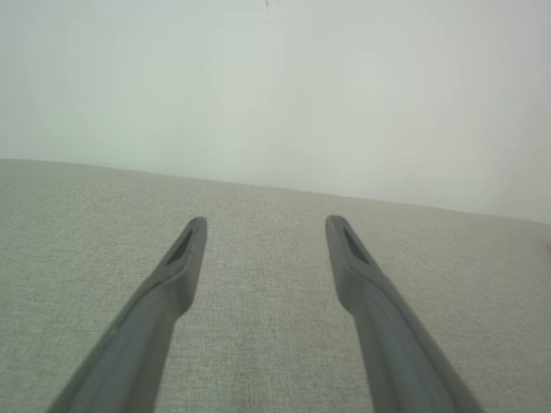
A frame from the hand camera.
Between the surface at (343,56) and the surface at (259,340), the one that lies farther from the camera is the surface at (343,56).
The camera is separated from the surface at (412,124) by 592 mm.
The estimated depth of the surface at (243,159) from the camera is 579 mm.
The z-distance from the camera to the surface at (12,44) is 433 mm.
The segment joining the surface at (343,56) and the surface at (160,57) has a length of 309 mm.
